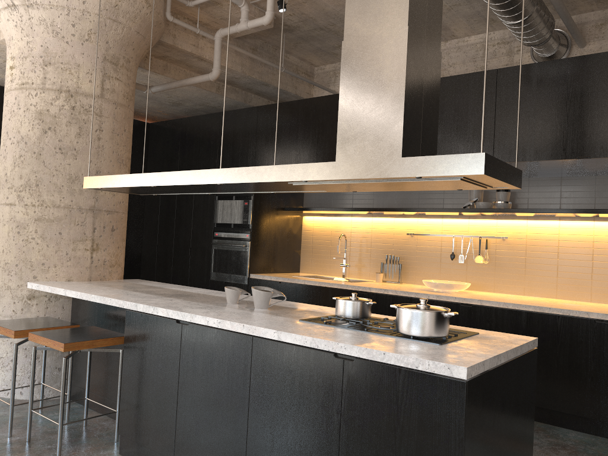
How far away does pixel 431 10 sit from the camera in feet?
8.88

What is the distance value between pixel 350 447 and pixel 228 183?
160 centimetres

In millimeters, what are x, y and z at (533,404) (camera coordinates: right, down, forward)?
(1179, 904, 2705)

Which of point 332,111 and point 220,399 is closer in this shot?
point 220,399

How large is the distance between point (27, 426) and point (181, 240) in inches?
149

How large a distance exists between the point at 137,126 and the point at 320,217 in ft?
9.93

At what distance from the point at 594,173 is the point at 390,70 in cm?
332

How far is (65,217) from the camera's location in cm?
429

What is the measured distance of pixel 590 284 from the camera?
199 inches

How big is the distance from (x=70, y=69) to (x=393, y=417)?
12.4ft

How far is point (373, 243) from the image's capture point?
258 inches

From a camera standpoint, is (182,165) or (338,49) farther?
(182,165)

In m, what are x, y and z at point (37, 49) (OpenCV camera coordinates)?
(-2.17, -1.45, 4.28)

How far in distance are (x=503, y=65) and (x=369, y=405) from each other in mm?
4699

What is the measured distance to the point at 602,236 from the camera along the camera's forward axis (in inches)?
197

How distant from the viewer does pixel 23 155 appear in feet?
14.0

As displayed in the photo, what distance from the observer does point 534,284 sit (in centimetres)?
537

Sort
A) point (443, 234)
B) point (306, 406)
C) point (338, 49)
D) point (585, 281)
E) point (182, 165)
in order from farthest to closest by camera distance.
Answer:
1. point (182, 165)
2. point (338, 49)
3. point (443, 234)
4. point (585, 281)
5. point (306, 406)

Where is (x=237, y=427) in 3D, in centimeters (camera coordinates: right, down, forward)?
(-34, 100, 265)

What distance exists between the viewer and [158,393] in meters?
3.04

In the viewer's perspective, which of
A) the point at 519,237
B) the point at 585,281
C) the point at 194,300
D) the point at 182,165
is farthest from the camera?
the point at 182,165

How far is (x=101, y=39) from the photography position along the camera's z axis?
442cm

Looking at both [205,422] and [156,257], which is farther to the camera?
[156,257]
